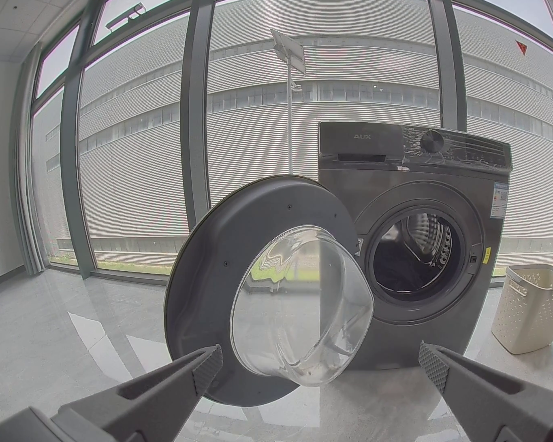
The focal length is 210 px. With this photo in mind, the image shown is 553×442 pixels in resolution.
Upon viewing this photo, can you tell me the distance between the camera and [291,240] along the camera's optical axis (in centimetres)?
32.9

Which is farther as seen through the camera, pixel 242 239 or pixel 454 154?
pixel 454 154

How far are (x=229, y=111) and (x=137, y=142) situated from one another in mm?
739

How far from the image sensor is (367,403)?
1.582ft

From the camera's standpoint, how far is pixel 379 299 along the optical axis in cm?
54.9

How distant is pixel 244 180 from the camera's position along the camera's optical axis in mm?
1262

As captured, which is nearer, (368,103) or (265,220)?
(265,220)

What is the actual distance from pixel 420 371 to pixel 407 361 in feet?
0.265

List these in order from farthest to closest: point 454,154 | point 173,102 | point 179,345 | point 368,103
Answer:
point 173,102 → point 368,103 → point 454,154 → point 179,345

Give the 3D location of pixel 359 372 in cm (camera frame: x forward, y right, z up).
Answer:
(61.0, 28.9, -55.8)

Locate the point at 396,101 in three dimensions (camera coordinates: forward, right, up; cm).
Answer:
(97.6, 63.6, 69.0)

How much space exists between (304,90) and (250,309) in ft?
3.904

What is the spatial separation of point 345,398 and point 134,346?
0.970 m

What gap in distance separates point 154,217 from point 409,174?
61.73 inches

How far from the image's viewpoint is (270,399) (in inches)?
13.07

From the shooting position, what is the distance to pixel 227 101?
1199 millimetres

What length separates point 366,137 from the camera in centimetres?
46.7

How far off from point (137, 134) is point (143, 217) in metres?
0.602

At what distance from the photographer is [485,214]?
1.377 feet

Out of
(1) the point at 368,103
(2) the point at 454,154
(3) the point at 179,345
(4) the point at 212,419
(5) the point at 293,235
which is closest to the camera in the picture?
(3) the point at 179,345

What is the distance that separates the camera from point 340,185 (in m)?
0.509

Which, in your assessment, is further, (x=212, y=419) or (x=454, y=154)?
(x=212, y=419)

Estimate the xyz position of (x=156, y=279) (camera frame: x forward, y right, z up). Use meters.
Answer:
(1.480, -0.924, -0.421)
